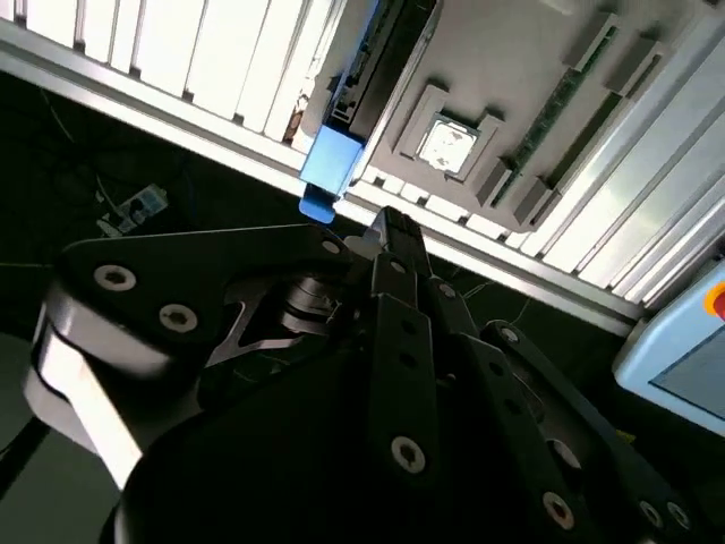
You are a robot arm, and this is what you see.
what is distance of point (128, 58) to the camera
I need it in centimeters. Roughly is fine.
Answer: About 32 cm.
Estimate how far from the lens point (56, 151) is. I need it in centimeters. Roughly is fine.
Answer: About 122 cm.
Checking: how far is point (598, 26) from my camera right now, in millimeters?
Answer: About 278 mm.
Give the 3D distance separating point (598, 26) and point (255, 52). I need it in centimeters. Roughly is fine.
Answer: About 23 cm.
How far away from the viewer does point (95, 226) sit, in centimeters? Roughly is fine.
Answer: About 133 cm.
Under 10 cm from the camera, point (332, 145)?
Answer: No.
